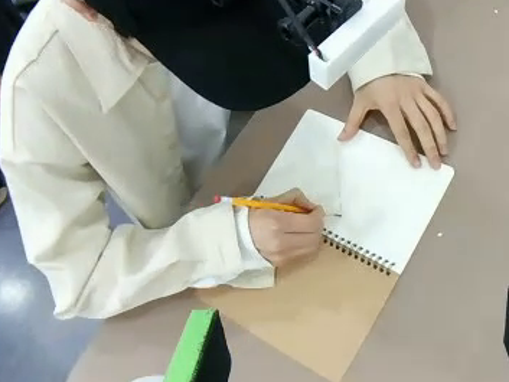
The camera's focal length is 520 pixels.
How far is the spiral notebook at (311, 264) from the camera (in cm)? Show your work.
True size ≈ 28.0 cm
Edges: (267, 342), (382, 139)
Size in pixels = √((382 − 267)² + (342 − 139)²) = 233 px
Distance = focal length × true size ÷ size in pixels = 520 × 28.0 ÷ 233 = 62.5 cm
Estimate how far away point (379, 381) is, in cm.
52.4
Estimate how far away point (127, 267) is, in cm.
57.4
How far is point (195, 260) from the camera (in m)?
0.57
